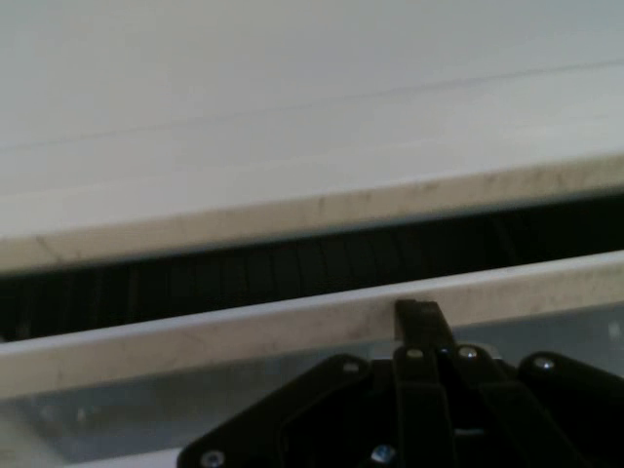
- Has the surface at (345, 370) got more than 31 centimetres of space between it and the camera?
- no
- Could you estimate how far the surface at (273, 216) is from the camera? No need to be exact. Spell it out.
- nineteen centimetres
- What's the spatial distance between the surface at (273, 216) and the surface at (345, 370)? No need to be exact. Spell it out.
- seven centimetres
